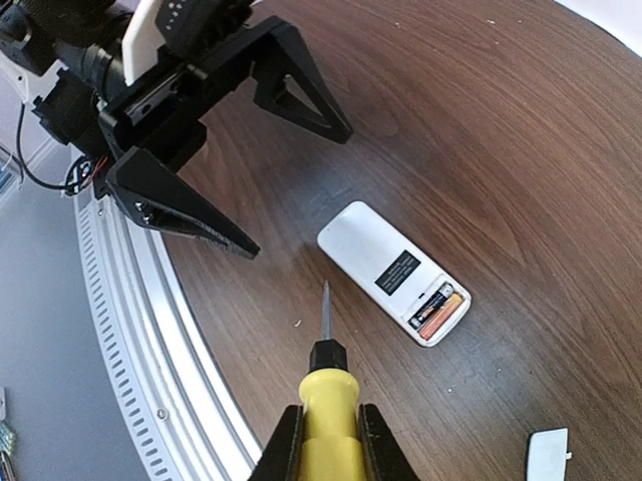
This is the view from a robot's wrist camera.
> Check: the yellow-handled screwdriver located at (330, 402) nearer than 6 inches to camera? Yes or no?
Yes.
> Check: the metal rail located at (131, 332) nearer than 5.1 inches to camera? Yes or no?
No.
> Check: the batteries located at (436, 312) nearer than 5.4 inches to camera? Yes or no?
No.
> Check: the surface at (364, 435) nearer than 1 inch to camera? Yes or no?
No.
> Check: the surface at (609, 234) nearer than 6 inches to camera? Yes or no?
No.
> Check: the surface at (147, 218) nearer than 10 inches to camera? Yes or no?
Yes.
